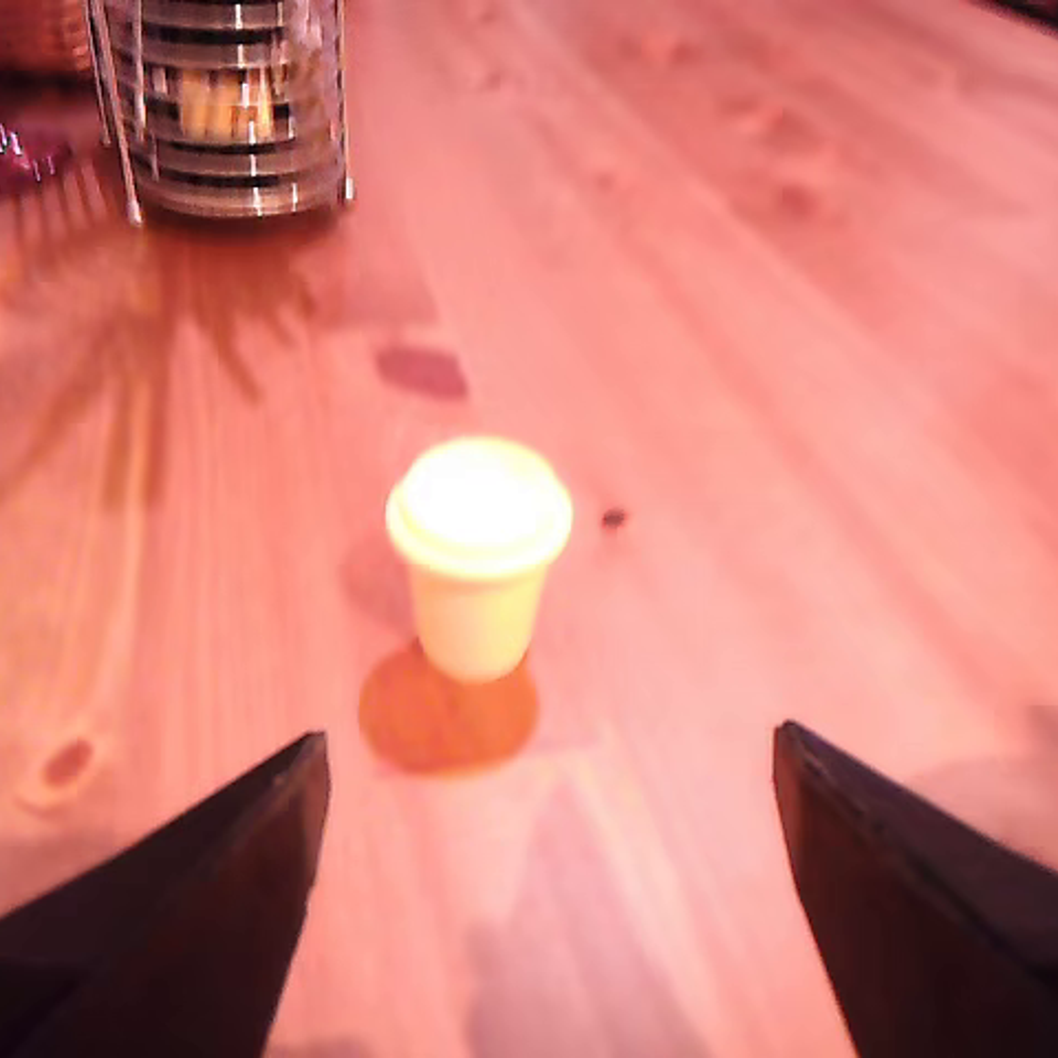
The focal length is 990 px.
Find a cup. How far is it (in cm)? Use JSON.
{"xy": [479, 512], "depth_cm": 19.0}
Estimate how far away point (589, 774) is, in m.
0.197
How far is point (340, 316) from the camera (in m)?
0.341
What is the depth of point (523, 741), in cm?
20.3
